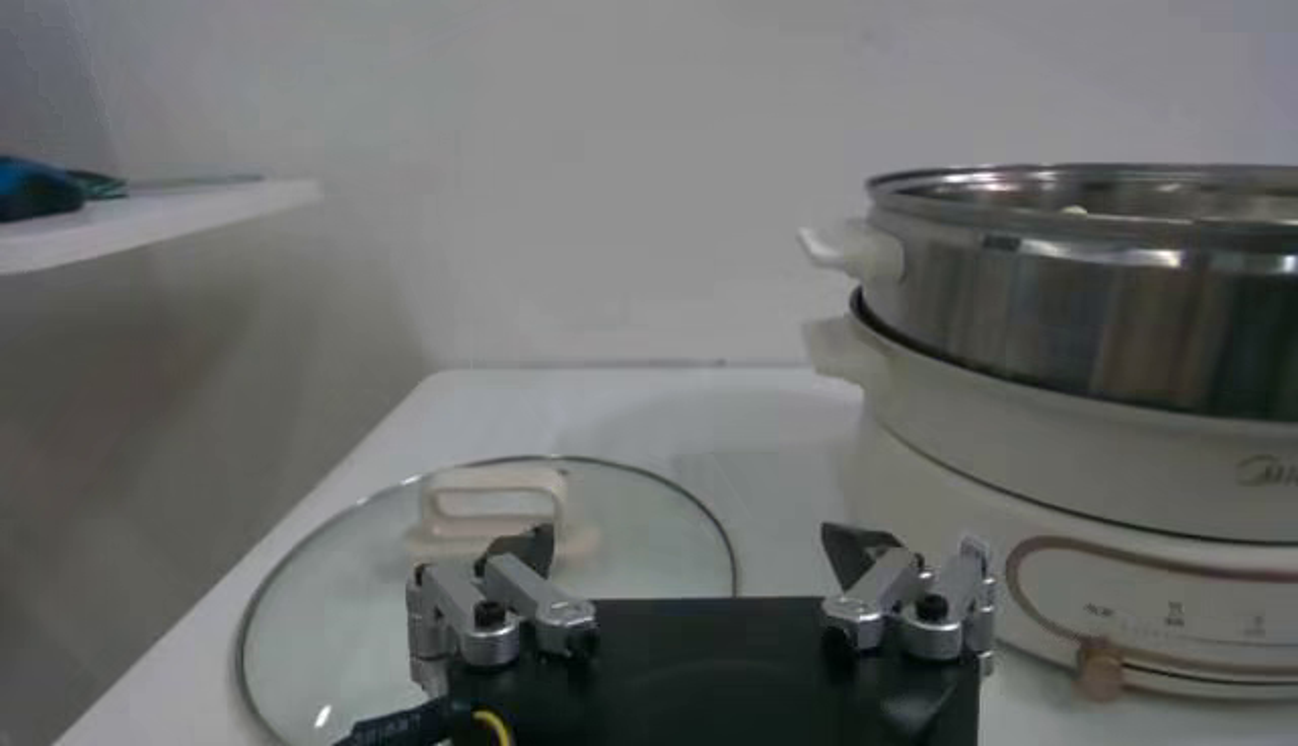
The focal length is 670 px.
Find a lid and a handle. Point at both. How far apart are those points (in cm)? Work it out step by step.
Lid: at (641, 544), depth ~ 43.4 cm
Handle: at (854, 250), depth ~ 34.0 cm
Difference across the image ~ 20.5 cm
Depth difference = 43.4 - 34.0 = 9.4 cm
Distance = sqrt(difference across the image**2 + depth difference**2) = sqrt(20.5**2 + 9.4**2) = 22.6 cm
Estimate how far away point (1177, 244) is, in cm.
23.8
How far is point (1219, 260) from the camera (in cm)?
23.4
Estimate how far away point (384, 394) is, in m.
0.767
